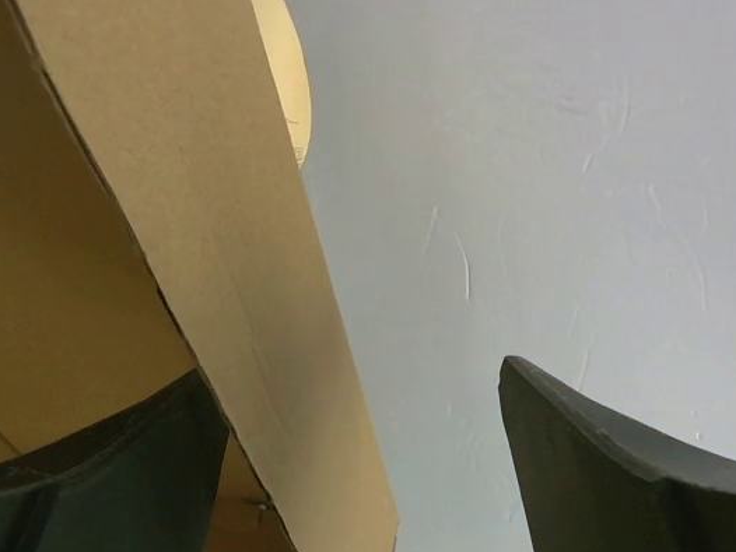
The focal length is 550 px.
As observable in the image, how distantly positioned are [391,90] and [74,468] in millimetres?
538

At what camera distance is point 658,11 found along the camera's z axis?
48.1cm

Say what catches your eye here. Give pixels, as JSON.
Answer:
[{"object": "cardboard panel", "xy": [195, 190]}]

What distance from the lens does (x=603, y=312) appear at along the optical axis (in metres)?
0.511

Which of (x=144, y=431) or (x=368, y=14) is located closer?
(x=144, y=431)

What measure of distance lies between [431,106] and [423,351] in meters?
0.249

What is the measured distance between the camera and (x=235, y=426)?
12.7cm

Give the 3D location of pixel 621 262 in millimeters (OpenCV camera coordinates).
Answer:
(235, -13, 503)

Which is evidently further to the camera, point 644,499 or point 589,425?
point 589,425

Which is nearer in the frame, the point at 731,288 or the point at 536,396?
the point at 536,396

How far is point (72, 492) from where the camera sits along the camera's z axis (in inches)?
2.67

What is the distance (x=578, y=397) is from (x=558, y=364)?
0.447 metres

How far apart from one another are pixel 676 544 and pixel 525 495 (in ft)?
0.197

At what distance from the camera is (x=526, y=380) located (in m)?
0.120

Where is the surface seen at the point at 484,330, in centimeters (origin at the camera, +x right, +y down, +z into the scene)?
(11.7, 5.5, 54.7)

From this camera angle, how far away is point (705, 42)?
470mm

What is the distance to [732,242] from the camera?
47.4 cm

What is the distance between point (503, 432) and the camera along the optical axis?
54.8 cm
